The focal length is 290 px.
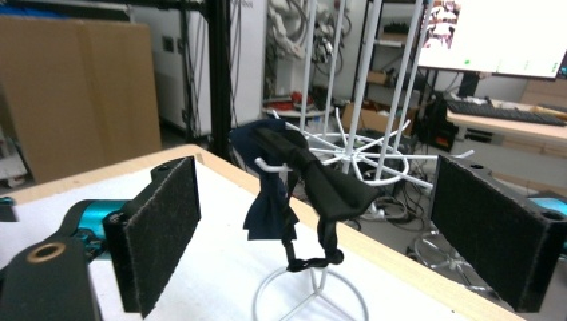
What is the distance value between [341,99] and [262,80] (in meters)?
1.064

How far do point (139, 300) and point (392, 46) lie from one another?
310.1cm

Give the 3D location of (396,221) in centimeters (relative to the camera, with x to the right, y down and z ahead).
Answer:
(62.4, 34.1, 160.4)

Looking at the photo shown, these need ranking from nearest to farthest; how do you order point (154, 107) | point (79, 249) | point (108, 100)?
point (79, 249) < point (108, 100) < point (154, 107)

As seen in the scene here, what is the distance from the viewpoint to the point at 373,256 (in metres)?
0.453

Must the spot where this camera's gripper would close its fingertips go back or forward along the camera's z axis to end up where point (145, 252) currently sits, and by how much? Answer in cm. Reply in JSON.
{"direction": "back", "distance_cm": 4.6}

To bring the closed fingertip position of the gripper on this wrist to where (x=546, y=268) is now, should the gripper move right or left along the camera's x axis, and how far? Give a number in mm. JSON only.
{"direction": "right", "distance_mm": 49}

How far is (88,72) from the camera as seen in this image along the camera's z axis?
1.711 meters

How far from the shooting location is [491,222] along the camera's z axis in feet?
0.246

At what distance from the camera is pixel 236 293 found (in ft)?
1.175

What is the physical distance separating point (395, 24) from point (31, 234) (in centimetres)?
313.1

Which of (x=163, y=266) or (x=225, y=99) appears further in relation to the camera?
(x=225, y=99)

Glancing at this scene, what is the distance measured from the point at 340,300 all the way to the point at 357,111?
0.805ft

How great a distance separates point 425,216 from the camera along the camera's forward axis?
165.7cm

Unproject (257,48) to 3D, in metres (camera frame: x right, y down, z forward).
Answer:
(-0.237, -1.007, 2.632)

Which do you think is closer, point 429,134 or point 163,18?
point 163,18

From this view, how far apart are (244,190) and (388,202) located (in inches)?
54.17

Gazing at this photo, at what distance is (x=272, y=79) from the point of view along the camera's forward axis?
10.747 ft

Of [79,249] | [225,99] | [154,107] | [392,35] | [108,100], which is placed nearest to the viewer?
[79,249]

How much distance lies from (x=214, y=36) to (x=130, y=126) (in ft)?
3.375

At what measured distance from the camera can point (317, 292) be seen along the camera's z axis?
1.174ft

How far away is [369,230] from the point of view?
1516 mm

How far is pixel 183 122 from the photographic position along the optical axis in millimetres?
2444

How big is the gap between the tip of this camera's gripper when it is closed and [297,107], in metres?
3.044

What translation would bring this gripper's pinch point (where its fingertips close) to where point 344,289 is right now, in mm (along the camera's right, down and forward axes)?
(69, 161, 261)

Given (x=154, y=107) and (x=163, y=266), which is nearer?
(x=163, y=266)

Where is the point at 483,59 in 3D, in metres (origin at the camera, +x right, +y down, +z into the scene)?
(0.945, -0.474, 1.363)
